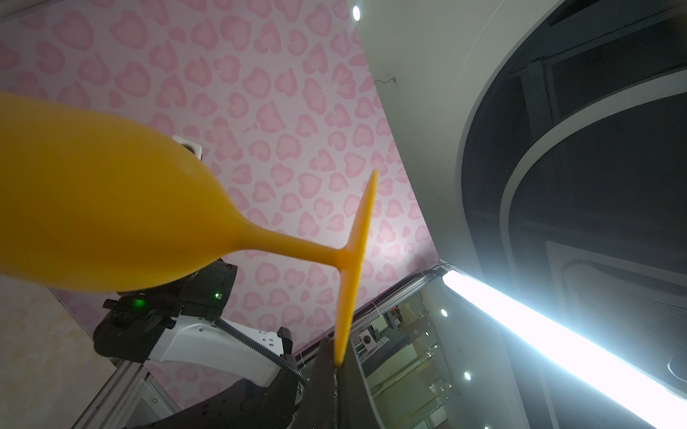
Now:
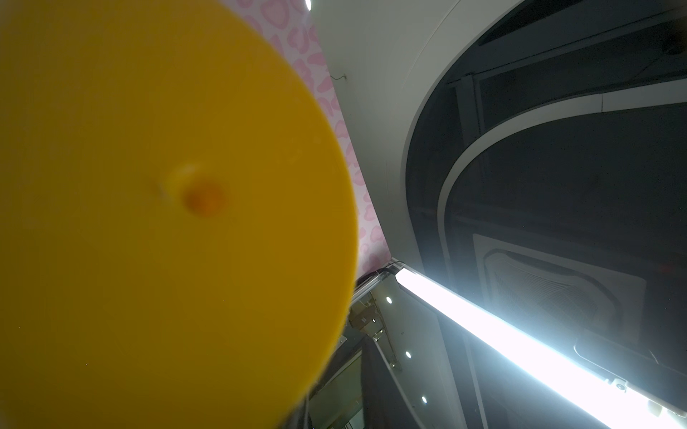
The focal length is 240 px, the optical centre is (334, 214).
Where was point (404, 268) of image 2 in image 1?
[452, 270]
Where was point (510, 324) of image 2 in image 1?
[582, 337]
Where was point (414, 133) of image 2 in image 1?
[471, 130]
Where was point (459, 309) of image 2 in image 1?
[516, 316]
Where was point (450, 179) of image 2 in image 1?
[514, 178]
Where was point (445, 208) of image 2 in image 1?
[509, 211]
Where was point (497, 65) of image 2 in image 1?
[574, 43]
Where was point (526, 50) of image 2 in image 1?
[616, 19]
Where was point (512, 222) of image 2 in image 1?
[600, 227]
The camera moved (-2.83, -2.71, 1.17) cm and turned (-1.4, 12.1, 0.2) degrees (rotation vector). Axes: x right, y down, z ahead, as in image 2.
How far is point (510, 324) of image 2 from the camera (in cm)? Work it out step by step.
Same point in image 1: (582, 337)
Lens distortion: small, but non-square pixels can throw off triangulation
Depth by eye ~ 53.8 cm
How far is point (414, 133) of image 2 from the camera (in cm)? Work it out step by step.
Same point in image 1: (471, 130)
Lens distortion: small
Without the rotation = (471, 130) rotated by (1.4, -12.1, -0.2) degrees = (411, 131)
Disparity in x = 411 - 414 = -3 px, too small to triangulate
Depth by eye ~ 218.4 cm
